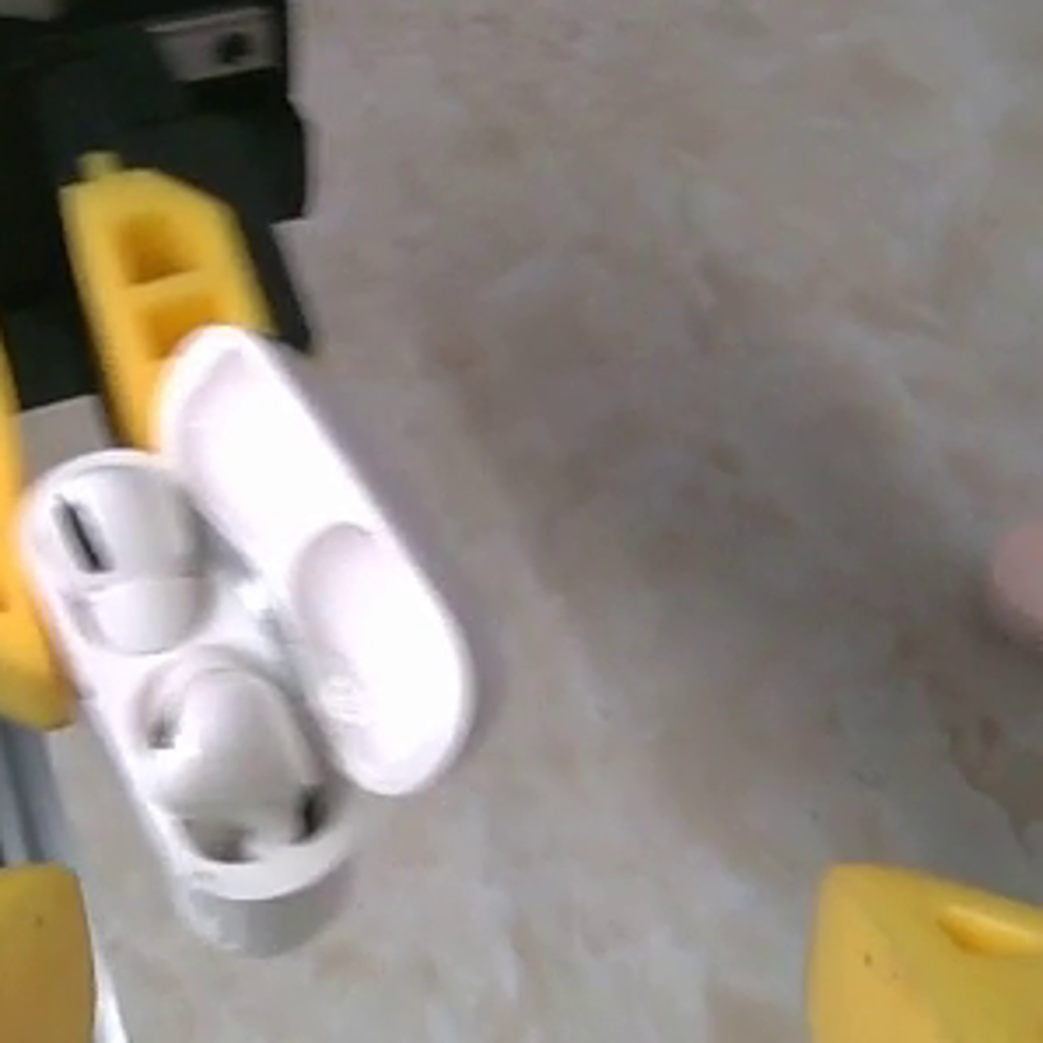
Input: Suppose a robot must pull the lid, not push it, so it lines up with the image centre. Which side of the lid should the gripper hold, right or left? Format: JSON
Output: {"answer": "right"}
Input: Reading the photo left to right like a line of English text, do you come to the lid before or after the photo's centre? Format: JSON
Output: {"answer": "before"}
Input: Which way should a virtual pan shift the view, right or left, so that the earbud at pixel (127, 519) drifts toward the centre? Format: JSON
Output: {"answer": "left"}
